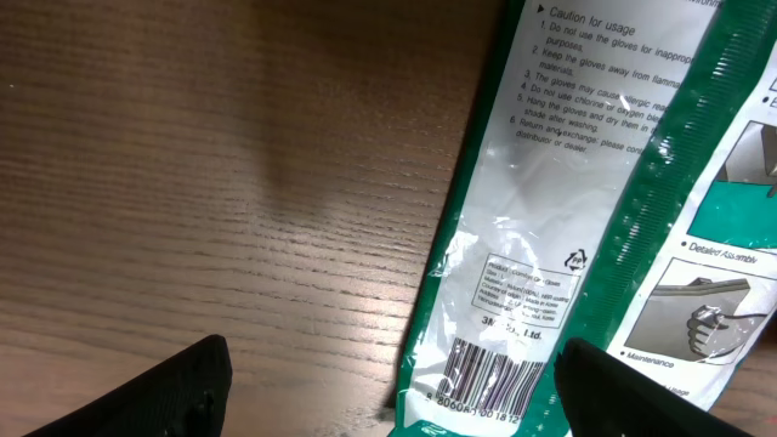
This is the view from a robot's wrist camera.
How far away from the fingertips is the barcode? A rough figure will do. Answer: approx. 8 centimetres
